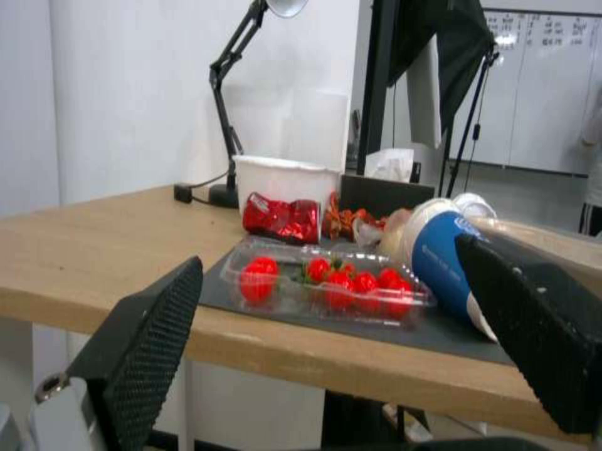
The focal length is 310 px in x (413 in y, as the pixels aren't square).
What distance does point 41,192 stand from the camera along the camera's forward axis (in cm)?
87.0

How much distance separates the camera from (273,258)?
14.01 inches

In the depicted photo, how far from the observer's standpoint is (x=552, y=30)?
7.197 ft

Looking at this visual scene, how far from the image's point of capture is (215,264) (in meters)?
0.37

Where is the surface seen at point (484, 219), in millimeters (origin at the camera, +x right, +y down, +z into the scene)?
(255, -14, 425)

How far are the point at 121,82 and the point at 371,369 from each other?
96.9 cm

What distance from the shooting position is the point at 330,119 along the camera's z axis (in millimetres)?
783

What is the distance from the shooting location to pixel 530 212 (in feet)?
8.87

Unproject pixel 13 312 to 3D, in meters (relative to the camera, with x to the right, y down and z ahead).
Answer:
(-0.253, 0.052, 0.264)

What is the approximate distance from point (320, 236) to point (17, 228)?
0.43 m

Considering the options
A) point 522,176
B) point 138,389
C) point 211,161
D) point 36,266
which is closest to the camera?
point 138,389

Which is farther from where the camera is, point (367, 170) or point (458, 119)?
point (458, 119)

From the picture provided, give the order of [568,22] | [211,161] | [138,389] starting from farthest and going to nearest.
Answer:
1. [568,22]
2. [211,161]
3. [138,389]

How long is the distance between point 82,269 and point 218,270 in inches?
5.41

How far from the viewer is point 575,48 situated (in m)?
2.19

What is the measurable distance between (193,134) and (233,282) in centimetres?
72.6

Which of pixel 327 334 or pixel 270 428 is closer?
pixel 327 334

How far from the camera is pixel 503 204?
2726mm

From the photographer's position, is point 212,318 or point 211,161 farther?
point 211,161

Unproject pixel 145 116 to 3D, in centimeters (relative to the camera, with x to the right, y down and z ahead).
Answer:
(-46.3, -25.8, 89.3)

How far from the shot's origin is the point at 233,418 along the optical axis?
3.314ft

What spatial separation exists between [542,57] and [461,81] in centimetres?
153.0

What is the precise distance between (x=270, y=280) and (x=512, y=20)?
9.173ft
